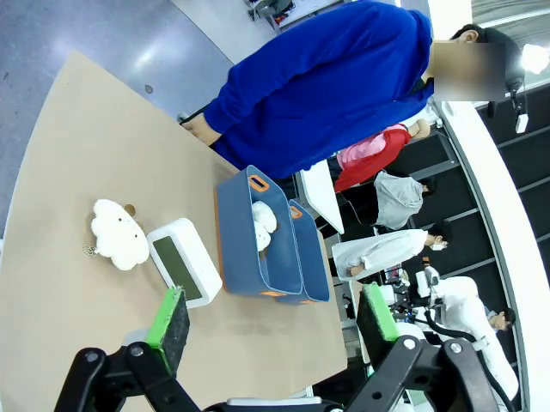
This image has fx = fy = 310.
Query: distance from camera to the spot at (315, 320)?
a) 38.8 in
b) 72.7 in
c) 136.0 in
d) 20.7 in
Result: a
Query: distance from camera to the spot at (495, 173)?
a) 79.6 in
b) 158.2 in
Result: b
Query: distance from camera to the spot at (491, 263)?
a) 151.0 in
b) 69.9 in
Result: a
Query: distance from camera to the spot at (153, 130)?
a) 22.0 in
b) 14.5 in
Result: a
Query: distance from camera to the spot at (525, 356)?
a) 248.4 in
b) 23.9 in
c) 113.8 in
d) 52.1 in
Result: c
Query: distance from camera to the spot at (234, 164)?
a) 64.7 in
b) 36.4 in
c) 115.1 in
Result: b
